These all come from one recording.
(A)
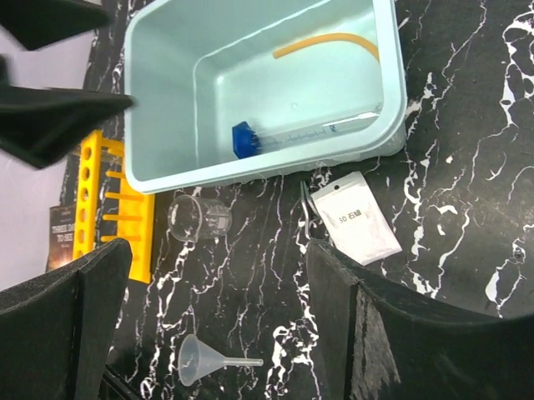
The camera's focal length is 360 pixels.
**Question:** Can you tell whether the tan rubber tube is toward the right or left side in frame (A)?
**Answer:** right

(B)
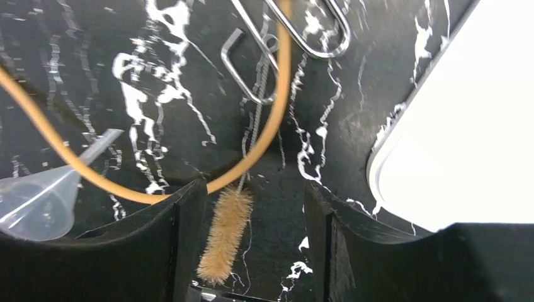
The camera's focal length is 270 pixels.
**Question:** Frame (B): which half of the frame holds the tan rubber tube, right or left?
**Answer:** left

